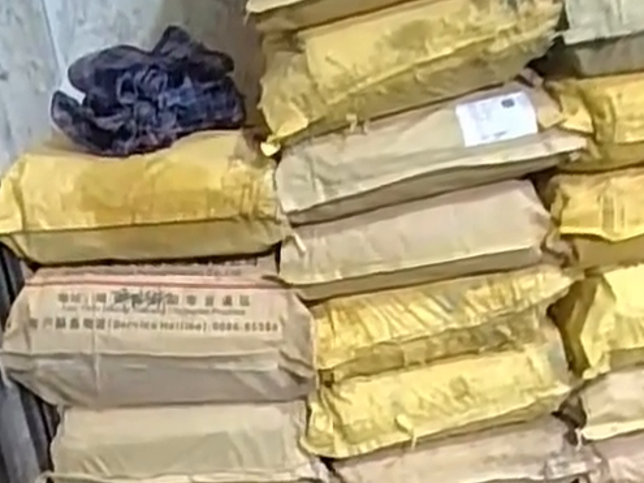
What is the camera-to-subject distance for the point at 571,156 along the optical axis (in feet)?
4.161

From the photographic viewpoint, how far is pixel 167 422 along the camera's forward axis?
134.7cm

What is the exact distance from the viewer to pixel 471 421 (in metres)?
1.349

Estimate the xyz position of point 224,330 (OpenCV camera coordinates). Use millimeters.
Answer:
(-142, 129, 1297)

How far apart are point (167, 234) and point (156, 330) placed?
0.143 m

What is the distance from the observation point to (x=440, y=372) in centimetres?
134.0

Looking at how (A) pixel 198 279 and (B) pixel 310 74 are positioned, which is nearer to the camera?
(B) pixel 310 74

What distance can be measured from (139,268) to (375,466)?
46.5 cm

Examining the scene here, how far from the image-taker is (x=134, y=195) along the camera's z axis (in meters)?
1.244

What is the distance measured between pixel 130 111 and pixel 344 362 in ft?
1.571

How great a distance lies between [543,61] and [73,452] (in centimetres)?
89.7

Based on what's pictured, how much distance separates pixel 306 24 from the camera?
4.056 ft

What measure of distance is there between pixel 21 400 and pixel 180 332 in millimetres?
274

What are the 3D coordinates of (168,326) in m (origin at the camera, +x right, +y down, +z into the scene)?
(-0.224, 0.124, 1.296)

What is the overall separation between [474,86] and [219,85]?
392 mm

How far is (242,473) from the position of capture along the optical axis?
53.01 inches

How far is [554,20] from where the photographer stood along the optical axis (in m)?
1.211

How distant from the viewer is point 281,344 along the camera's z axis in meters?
1.304

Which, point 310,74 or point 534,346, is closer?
point 310,74

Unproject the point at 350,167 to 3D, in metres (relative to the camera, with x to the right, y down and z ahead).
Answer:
(0.038, -0.100, 1.206)

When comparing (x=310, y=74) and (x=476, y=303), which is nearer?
(x=310, y=74)
